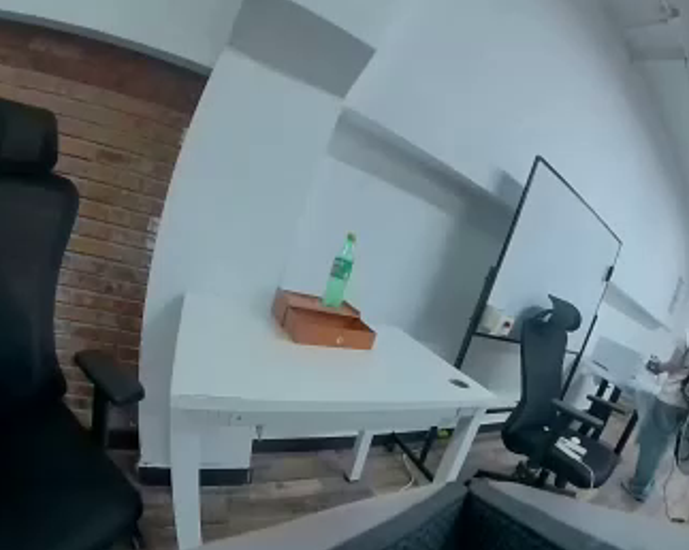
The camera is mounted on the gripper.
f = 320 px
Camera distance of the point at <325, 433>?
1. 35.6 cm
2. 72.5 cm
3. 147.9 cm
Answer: 3.
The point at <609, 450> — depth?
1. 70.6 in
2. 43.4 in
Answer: 2.
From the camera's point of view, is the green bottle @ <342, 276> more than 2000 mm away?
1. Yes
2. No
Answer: 2.
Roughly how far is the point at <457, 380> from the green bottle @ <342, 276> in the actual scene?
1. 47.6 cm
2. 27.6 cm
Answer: 1.
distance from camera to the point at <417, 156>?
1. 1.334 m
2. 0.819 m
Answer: 1.
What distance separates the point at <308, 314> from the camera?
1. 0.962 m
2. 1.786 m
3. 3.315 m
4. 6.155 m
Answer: 1.
